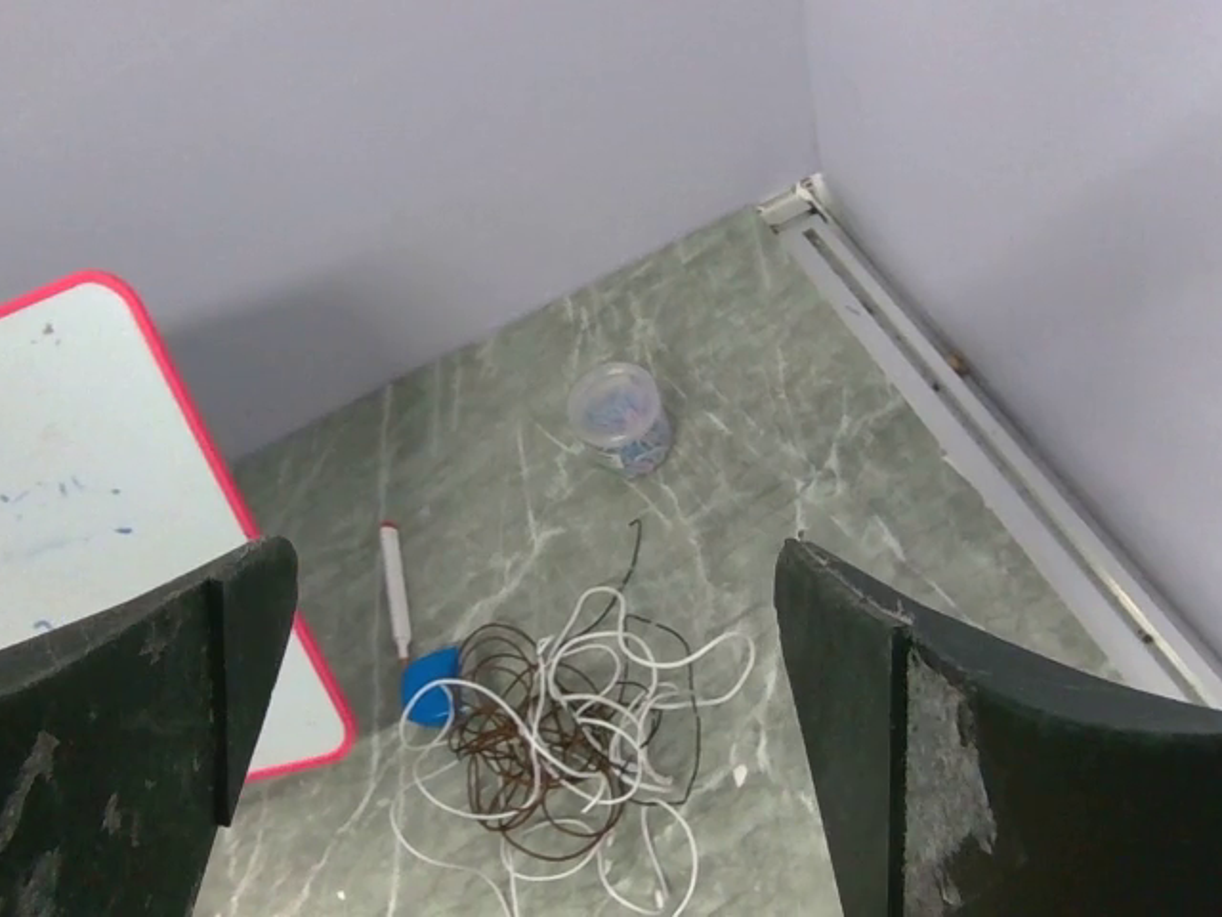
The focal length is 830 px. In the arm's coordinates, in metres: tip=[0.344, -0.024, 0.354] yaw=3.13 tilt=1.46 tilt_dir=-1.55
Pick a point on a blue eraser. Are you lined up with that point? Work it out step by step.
Blue eraser: at (434, 667)
Spot straight below the gripper: (761, 846)
Gap right in the picture ≈ -0.184 m
Gap up in the picture ≈ 0.106 m
Picture right, in the arm's axes = (cos(yaw), sin(yaw)) = (cos(3.13), sin(3.13)) = (-1.000, 0.012)
Picture up, in the arm's axes = (-sin(yaw), cos(yaw)) = (-0.012, -1.000)
Move = gap right × picture right + gap up × picture up = -0.184 × (-1.000, 0.012) + 0.106 × (-0.012, -1.000) = (0.183, -0.108) m
New position = tip + move = (0.344, -0.024) + (0.183, -0.108) = (0.527, -0.132) m
Length of the move = √(0.183² + (-0.108)²) = 0.212 m
Lined up (within 0.02 m)? 0.212 ≥ 0.02, so no
